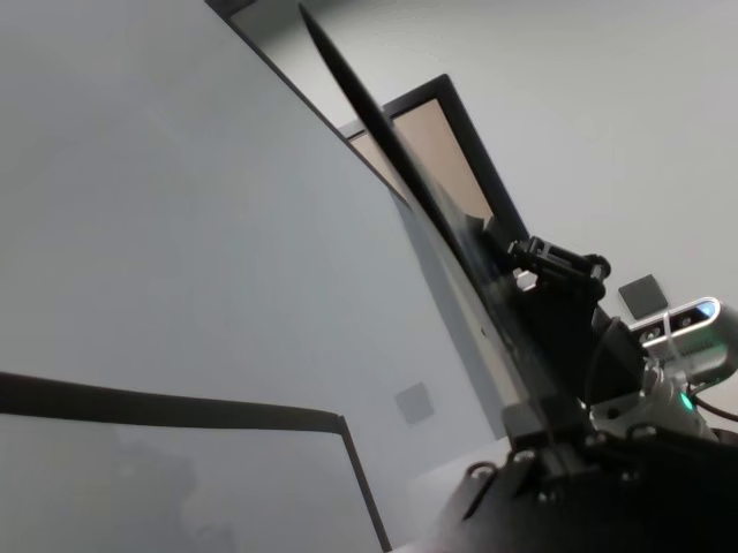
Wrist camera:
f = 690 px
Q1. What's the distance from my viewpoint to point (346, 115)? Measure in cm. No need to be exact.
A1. around 188 cm

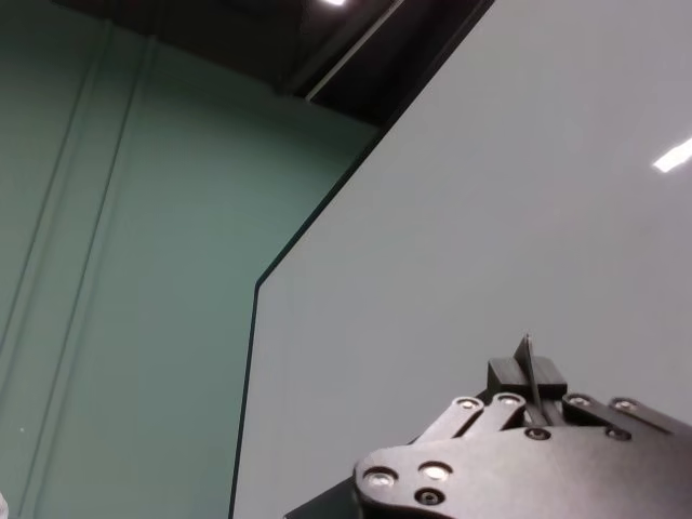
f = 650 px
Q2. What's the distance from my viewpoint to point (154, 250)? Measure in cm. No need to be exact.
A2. around 163 cm

